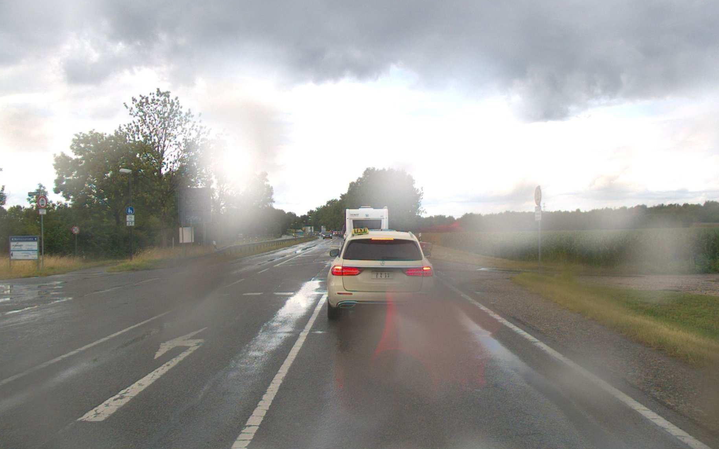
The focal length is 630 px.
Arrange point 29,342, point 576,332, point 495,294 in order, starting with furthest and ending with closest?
point 495,294, point 576,332, point 29,342

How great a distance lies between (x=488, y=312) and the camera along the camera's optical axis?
1148cm

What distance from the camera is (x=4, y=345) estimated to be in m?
8.63

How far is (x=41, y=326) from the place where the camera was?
10.7 meters

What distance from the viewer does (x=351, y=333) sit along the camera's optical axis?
31.1ft

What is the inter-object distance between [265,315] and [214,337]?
2.34m

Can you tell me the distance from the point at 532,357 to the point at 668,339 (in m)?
2.77

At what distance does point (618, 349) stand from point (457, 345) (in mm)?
2151

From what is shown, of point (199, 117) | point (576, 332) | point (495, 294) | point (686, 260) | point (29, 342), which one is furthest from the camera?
point (199, 117)

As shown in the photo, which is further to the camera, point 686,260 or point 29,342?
point 686,260

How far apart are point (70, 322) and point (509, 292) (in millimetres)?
10227

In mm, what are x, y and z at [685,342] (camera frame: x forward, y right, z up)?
(8583, 4430, -1528)

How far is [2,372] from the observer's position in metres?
6.89

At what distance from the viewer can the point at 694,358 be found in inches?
306

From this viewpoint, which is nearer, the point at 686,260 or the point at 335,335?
the point at 335,335

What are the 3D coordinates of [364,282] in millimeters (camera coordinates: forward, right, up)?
(9894, 75, -866)

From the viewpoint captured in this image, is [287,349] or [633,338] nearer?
[287,349]

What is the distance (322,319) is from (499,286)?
8499mm

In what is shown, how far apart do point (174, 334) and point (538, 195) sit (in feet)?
46.5

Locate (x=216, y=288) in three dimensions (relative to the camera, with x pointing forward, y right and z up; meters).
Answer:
(17.66, -3.97, -1.69)

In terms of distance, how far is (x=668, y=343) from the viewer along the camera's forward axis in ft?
29.1

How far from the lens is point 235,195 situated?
66444 mm

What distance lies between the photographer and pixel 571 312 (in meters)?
12.6
